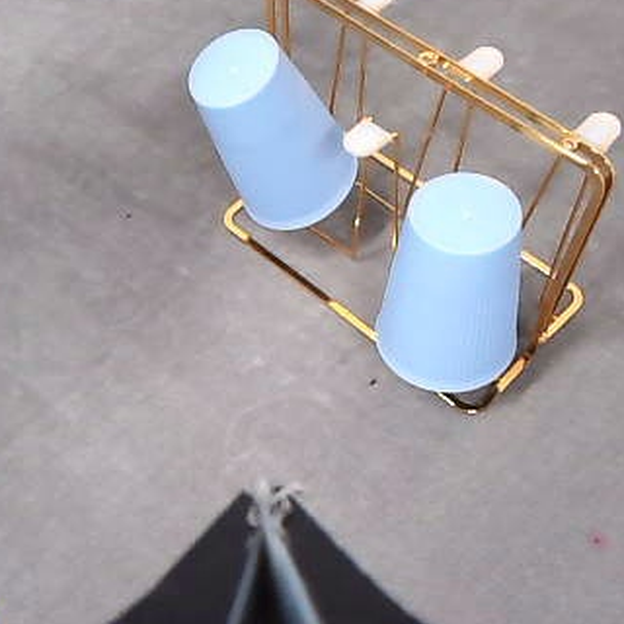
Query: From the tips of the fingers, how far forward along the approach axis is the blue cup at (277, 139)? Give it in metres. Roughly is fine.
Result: 0.35 metres
